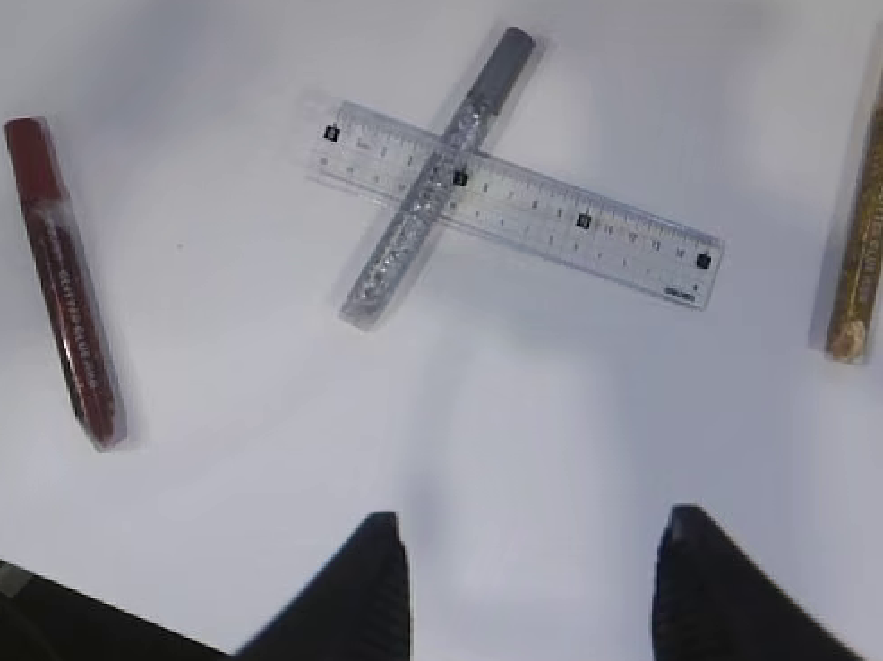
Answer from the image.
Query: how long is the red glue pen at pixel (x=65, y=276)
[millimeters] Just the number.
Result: 130
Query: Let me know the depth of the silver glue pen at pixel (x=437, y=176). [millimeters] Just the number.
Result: 343
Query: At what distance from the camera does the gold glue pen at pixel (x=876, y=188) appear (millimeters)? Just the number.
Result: 338
